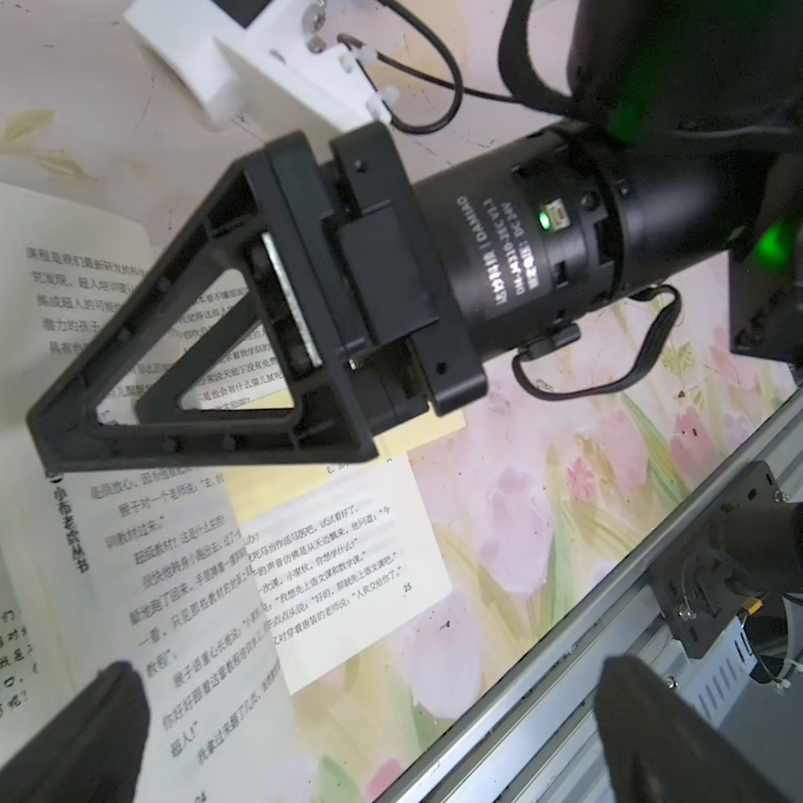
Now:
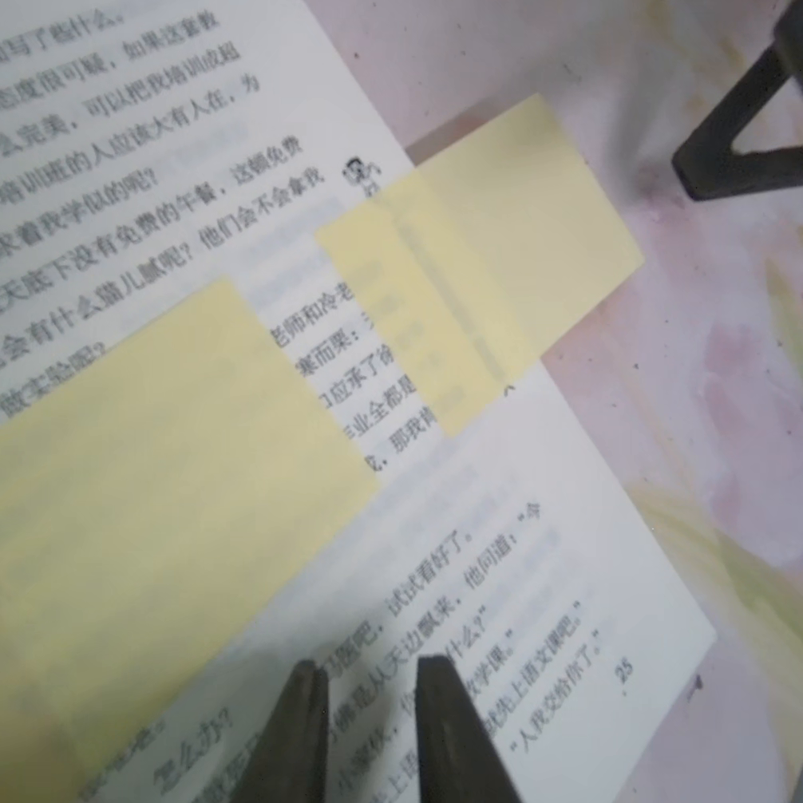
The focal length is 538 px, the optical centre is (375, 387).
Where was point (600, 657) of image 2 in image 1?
[398, 577]
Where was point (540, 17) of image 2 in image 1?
hidden
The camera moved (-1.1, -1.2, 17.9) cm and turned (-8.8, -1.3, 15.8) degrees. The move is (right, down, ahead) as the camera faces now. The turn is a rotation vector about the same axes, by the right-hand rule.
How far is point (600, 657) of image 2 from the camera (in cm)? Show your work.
Match in image 1: (398, 577)
Lens distortion: small, but non-square pixels can throw off triangulation
Estimated depth ≈ 12.9 cm
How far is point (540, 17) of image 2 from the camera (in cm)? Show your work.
Match in image 1: hidden, so can't triangulate
Estimated depth ≈ 17.1 cm
